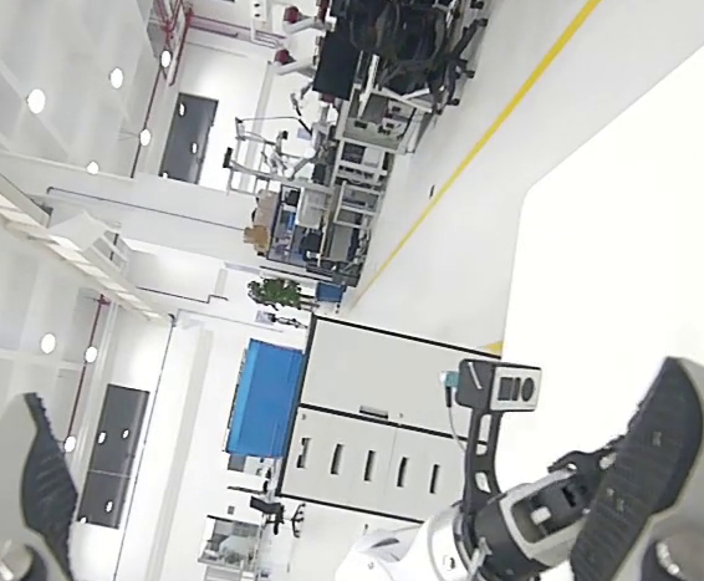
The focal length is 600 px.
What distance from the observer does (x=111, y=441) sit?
19.863 feet

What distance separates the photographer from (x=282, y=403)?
2529 mm

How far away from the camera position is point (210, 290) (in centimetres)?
655.3

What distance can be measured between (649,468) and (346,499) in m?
2.340

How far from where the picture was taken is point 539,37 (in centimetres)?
322.5

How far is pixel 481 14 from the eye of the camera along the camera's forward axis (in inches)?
183.88

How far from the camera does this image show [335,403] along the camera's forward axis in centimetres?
241.4

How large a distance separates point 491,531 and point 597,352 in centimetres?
26.8

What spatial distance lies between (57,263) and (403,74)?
364.0 centimetres

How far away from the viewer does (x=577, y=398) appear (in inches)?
23.64

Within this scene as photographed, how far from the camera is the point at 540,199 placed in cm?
80.2

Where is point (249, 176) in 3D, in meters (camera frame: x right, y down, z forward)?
(-1.003, -1.223, 6.319)

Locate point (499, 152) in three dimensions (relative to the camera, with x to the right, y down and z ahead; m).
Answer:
(0.832, -0.766, 3.429)

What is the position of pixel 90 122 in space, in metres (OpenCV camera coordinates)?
(-2.415, -1.619, 5.623)

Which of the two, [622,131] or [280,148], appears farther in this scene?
[280,148]

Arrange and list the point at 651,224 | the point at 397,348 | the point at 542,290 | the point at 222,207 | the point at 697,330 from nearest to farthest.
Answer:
the point at 697,330 < the point at 651,224 < the point at 542,290 < the point at 397,348 < the point at 222,207

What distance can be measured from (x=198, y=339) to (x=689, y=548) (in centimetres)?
657.6

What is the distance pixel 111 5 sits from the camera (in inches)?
220.76

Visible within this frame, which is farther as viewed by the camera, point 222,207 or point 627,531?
point 222,207

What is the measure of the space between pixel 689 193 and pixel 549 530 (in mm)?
299

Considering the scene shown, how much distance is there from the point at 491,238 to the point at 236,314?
386.4 cm

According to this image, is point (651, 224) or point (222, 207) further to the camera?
point (222, 207)

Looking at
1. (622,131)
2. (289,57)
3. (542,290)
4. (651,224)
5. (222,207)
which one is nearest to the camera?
(651,224)
